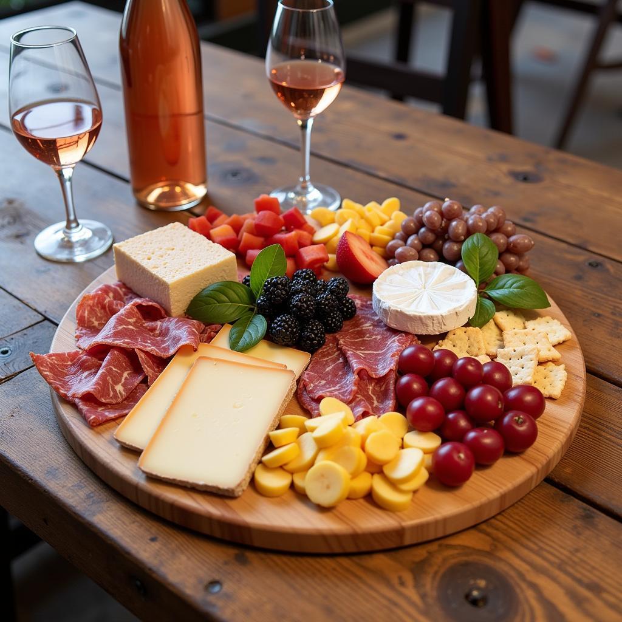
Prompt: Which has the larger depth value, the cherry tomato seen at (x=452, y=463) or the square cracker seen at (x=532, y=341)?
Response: Of the two, the cherry tomato seen at (x=452, y=463) and the square cracker seen at (x=532, y=341), the farther is the square cracker.

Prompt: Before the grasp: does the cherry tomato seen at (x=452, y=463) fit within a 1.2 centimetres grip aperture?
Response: no

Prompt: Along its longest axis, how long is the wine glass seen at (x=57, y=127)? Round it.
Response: From one end to the other, the wine glass seen at (x=57, y=127) is roughly 19 centimetres.

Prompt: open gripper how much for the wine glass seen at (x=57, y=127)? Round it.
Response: The physical width of the wine glass seen at (x=57, y=127) comes out to 7 centimetres.

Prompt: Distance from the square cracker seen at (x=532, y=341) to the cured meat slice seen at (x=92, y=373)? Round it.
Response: The cured meat slice seen at (x=92, y=373) and the square cracker seen at (x=532, y=341) sit about 32 centimetres from each other.

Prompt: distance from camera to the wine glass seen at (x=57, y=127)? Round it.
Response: The distance from the camera to the wine glass seen at (x=57, y=127) is 92 centimetres.

